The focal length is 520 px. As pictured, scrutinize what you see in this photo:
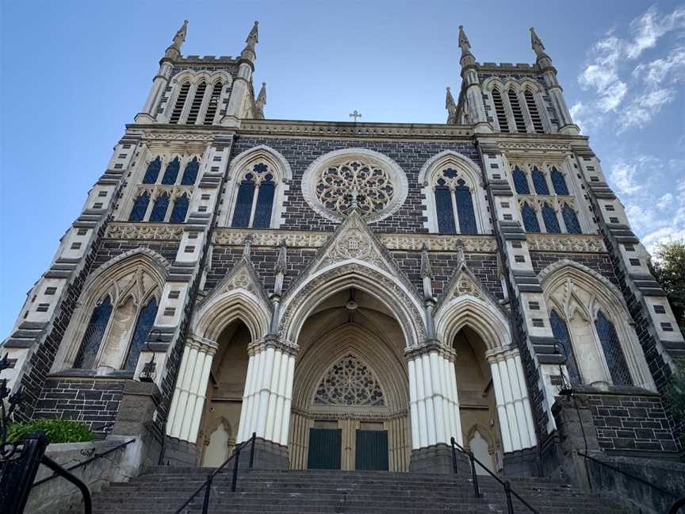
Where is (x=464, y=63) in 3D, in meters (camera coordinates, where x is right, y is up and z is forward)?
(6.12, 9.68, 25.97)

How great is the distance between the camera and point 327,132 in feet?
72.4

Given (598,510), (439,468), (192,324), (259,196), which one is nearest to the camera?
(598,510)

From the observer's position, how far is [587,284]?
17188mm

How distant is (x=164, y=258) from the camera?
690 inches

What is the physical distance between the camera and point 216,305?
638 inches

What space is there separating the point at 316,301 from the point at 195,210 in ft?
18.9

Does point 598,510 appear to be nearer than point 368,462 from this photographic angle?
Yes

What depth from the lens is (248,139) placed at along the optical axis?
21891 millimetres

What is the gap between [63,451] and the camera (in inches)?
360

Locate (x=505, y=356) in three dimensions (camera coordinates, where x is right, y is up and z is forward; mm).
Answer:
(4790, -2925, 15289)

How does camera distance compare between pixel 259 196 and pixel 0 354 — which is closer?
pixel 0 354

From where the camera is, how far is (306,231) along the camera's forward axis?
18469 mm

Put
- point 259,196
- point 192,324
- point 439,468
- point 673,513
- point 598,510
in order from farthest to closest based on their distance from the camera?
point 259,196 → point 192,324 → point 439,468 → point 598,510 → point 673,513

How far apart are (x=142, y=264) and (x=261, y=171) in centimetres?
610

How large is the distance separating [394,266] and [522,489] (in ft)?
26.0

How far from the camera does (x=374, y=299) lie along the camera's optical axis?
17.3 meters

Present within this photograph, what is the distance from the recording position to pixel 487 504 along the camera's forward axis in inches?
379

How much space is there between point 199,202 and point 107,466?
33.5 feet

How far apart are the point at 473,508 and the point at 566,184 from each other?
1489 centimetres

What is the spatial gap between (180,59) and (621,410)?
2423cm

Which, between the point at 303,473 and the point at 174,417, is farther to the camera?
the point at 174,417

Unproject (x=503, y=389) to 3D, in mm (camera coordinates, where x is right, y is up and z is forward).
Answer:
(4619, -3780, 14891)
